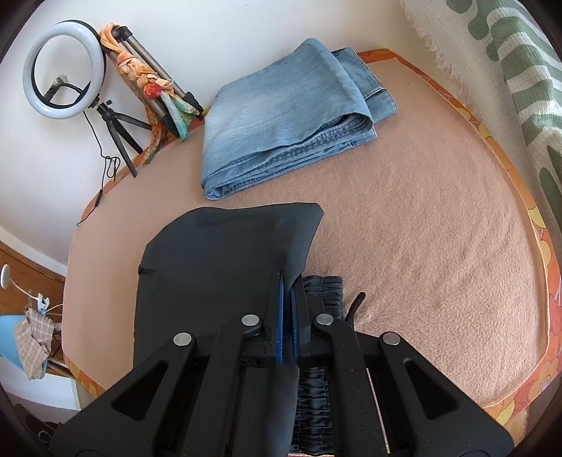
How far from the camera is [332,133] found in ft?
0.717

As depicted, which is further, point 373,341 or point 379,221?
point 379,221

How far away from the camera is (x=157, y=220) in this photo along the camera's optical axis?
0.315 metres

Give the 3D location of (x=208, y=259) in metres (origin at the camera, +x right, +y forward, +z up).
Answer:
(-0.063, 0.176, -0.032)

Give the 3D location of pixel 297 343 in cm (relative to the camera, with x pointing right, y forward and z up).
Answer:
(0.5, 6.8, -4.2)

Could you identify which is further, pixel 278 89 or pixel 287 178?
pixel 278 89

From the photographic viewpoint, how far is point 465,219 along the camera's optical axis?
0.505 ft

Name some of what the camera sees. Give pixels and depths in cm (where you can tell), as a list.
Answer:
- scarf (155, 81): 27.9 cm
- ring light (65, 69)
- black pants (211, 267): 17.1 cm
- pink blanket (422, 229): 17.0 cm
- green-striped throw (509, 70)

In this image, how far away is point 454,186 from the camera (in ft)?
0.561

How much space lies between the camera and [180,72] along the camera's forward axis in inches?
13.66

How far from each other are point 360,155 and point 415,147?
0.068m

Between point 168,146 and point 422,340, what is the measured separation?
1.778ft

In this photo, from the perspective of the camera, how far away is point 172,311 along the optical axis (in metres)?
0.169

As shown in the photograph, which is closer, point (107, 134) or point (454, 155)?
point (454, 155)

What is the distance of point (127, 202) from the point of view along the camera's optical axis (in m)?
0.399

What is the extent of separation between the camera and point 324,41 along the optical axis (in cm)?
33.1

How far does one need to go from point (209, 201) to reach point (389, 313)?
24.8 centimetres

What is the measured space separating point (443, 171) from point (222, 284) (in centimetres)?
24.2
